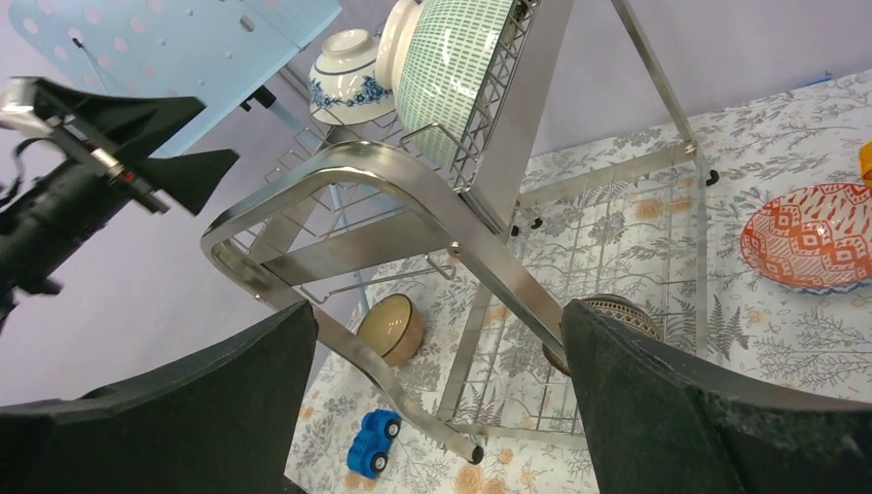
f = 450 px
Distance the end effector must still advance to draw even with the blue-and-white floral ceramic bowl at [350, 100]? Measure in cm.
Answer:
30.2 cm.
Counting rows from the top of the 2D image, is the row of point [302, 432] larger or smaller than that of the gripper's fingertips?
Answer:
The row number is larger for point [302, 432].
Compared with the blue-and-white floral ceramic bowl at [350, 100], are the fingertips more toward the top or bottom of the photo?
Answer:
The fingertips are nearer the bottom of the photo than the blue-and-white floral ceramic bowl at [350, 100].
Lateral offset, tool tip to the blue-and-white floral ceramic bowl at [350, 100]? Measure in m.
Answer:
My estimate is 0.086 m left.
